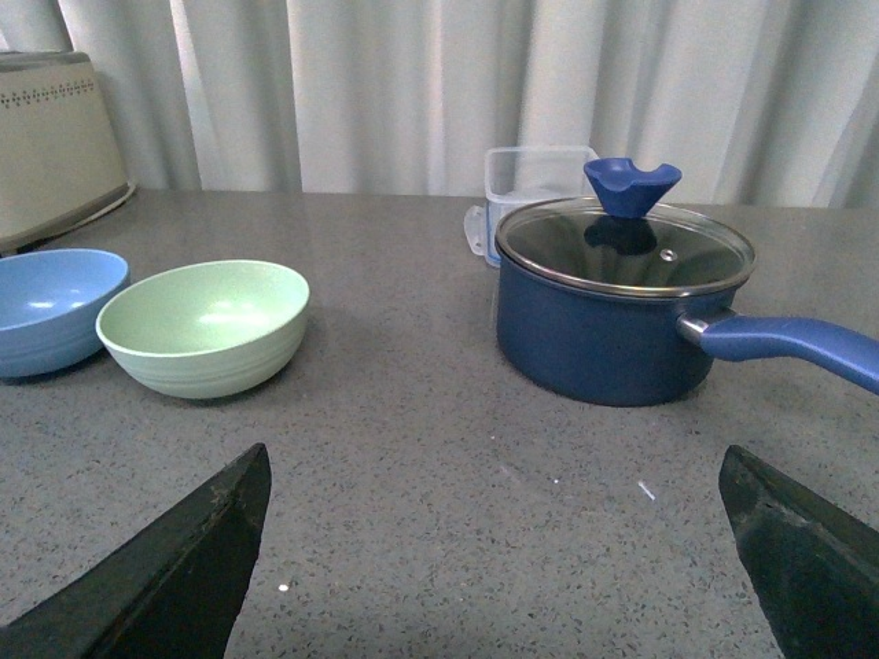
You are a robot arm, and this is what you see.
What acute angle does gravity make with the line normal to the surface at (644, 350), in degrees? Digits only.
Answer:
85
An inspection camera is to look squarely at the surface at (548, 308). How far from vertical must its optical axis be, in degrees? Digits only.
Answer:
85
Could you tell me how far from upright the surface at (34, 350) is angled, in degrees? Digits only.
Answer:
18
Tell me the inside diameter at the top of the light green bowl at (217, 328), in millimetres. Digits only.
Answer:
129
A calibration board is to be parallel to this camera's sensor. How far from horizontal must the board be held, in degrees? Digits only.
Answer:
60
